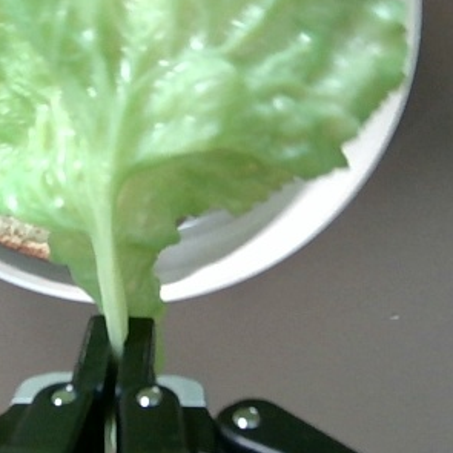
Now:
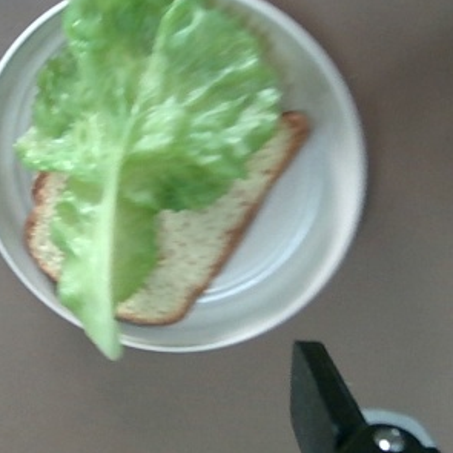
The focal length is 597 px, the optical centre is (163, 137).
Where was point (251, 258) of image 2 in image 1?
hidden
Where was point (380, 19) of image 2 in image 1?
out of view
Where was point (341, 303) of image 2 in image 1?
[382, 211]
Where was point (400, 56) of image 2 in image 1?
out of view
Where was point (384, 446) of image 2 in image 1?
on the gripper
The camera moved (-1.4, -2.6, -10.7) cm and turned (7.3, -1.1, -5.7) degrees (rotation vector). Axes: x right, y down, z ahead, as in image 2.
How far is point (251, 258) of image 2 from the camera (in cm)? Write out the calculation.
Match in image 1: hidden, so can't triangulate
Estimated depth ≈ 32.5 cm
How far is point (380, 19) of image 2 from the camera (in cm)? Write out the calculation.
Match in image 1: out of view, so can't triangulate
Estimated depth ≈ 29.2 cm
